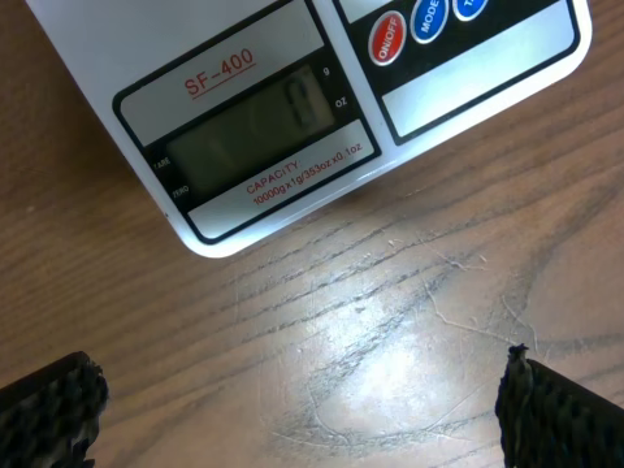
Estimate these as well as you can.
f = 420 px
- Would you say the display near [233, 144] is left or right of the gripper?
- left
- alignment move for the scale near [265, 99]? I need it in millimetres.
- left: 11 millimetres and up: 52 millimetres
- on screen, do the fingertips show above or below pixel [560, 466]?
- above
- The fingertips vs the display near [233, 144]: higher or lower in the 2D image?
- lower
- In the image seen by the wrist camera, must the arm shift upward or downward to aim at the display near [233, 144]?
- up
